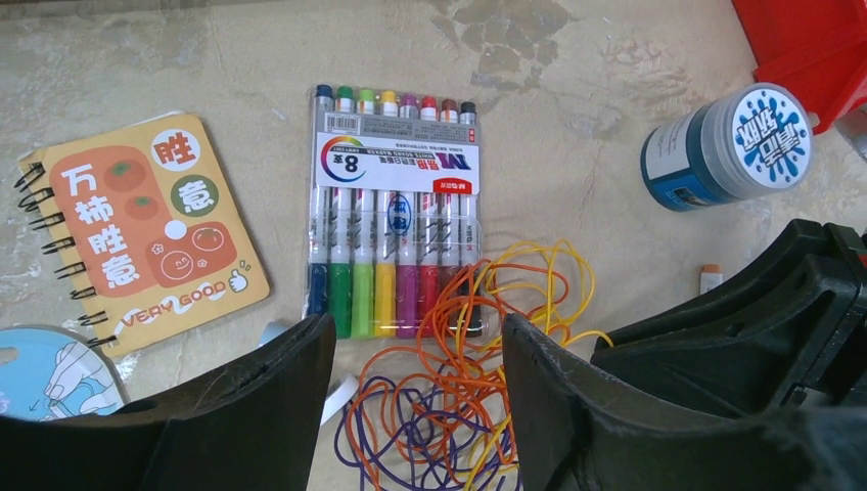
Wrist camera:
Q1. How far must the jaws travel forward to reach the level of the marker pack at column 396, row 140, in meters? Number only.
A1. 0.131

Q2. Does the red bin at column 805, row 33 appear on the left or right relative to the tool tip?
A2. right

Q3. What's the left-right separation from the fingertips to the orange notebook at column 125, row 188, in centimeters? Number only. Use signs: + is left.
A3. +14.6

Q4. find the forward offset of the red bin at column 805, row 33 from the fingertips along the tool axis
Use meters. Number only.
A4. 0.233

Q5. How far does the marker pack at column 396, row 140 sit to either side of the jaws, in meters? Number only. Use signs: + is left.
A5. +0.017

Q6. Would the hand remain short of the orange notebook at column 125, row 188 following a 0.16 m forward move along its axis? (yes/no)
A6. No

